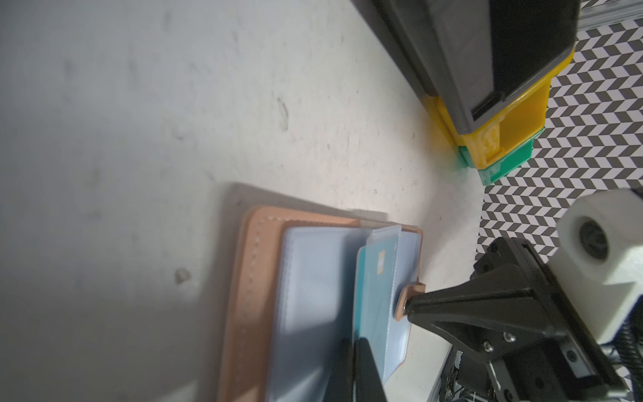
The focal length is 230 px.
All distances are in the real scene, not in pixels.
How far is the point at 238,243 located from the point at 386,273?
0.270 ft

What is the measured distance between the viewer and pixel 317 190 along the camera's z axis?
84 millimetres

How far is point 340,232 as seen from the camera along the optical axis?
86mm

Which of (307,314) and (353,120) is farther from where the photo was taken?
(353,120)

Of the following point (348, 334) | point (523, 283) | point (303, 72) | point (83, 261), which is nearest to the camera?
point (83, 261)

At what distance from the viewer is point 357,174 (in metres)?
0.103

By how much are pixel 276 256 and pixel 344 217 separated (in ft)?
0.114

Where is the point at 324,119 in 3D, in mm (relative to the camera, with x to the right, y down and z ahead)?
(2, -27, 83)

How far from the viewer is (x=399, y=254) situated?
0.136m

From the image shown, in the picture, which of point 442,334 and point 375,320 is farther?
point 442,334

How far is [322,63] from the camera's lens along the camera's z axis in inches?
3.16

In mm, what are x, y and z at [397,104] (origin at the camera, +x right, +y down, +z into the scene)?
(44, -51, 129)

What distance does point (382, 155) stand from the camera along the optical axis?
120 millimetres

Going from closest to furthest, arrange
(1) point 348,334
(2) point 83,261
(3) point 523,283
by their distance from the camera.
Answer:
(2) point 83,261 < (1) point 348,334 < (3) point 523,283

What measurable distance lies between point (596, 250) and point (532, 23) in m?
0.134

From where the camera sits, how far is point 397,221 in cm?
14.6

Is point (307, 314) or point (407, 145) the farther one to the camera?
point (407, 145)

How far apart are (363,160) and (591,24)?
889mm

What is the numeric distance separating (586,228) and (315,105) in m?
0.153

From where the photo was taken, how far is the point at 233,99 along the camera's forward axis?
5.8 centimetres

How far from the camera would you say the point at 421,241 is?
6.72 inches

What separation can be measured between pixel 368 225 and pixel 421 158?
96 millimetres

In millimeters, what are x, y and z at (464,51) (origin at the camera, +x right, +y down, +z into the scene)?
(57, -56, 90)
